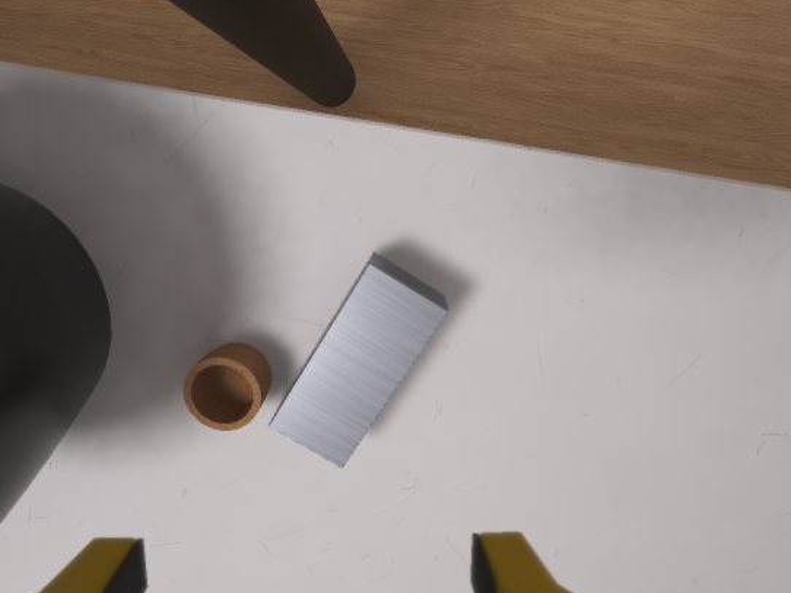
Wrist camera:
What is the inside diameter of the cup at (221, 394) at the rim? about 37 millimetres
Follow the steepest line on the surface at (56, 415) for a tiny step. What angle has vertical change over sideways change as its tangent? about 79 degrees
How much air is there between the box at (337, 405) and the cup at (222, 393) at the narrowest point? about 9 millimetres
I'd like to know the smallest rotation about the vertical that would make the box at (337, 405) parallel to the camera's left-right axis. about 58 degrees
